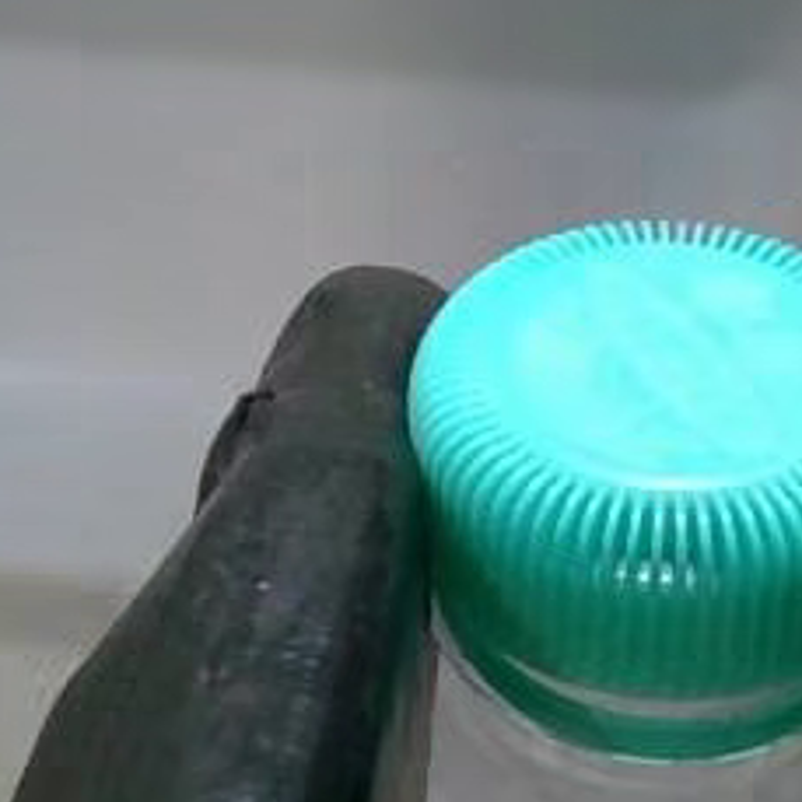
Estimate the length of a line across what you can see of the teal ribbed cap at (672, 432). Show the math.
True span: about 3.3 cm
Edges: (672, 225), (672, 758)
Span in the image = 758 - 225 = 533 px
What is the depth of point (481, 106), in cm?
34.5
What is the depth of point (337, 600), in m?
0.064
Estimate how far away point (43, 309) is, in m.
0.387
